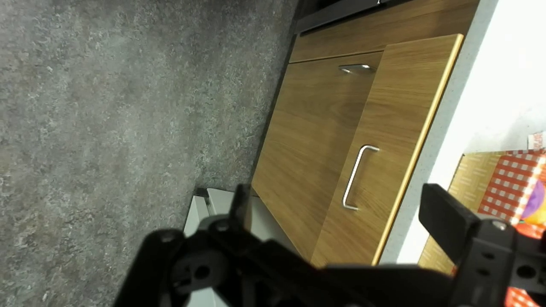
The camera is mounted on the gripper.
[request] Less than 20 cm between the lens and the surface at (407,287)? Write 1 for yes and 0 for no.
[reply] 1
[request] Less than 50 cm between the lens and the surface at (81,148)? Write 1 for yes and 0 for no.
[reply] 0
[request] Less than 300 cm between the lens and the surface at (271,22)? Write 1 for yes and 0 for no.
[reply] 1
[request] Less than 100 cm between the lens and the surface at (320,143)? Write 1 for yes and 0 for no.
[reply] 1
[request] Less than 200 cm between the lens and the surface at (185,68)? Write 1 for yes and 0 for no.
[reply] 1
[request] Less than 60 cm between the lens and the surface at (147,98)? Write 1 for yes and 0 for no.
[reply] 0
